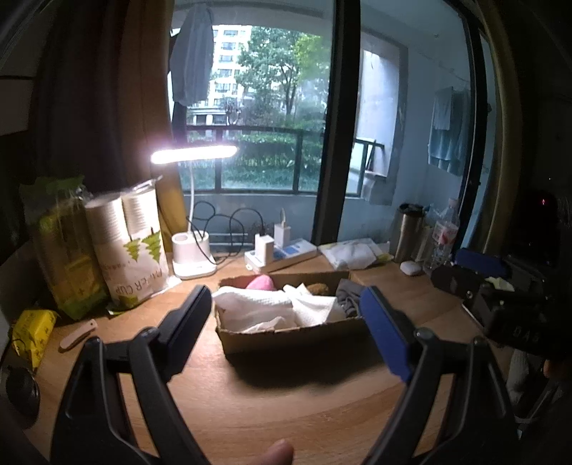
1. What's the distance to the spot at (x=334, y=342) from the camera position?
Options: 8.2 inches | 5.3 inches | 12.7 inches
12.7 inches
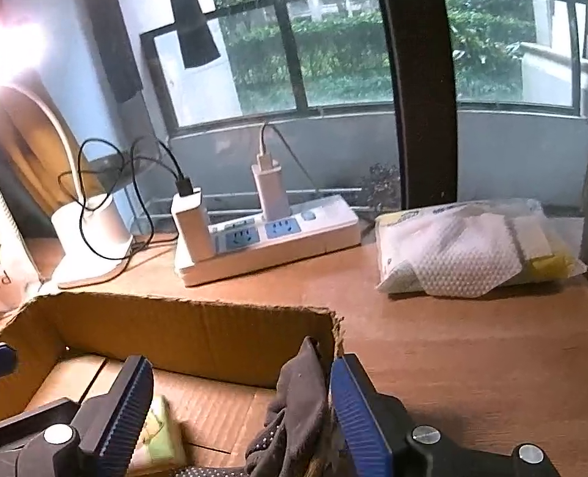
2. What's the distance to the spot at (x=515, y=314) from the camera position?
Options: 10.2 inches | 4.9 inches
10.2 inches
